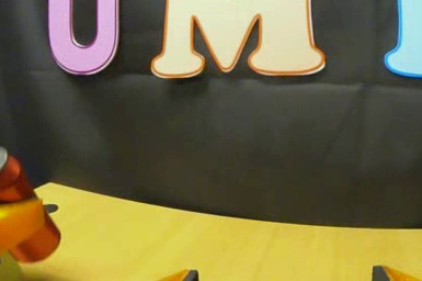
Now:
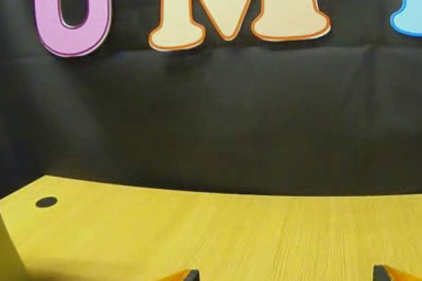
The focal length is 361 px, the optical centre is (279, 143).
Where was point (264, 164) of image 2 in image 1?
[254, 191]
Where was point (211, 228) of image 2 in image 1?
[202, 244]
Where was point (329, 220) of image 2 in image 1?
[307, 250]
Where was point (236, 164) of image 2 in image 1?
[227, 189]
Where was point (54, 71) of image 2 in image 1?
[63, 86]
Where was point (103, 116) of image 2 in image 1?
[107, 134]
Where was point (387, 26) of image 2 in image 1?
[381, 65]
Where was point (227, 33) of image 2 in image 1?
[225, 65]
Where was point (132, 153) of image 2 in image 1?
[131, 171]
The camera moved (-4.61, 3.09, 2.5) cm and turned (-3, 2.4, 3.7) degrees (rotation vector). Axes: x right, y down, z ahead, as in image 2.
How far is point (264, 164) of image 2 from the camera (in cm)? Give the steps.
Match in image 1: (254, 191)
Lens distortion: too large to triangulate
Depth by eye ~ 69.6 cm
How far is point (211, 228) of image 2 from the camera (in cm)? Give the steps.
Match in image 1: (202, 244)
Lens distortion: too large to triangulate
Depth by eye ~ 55.4 cm
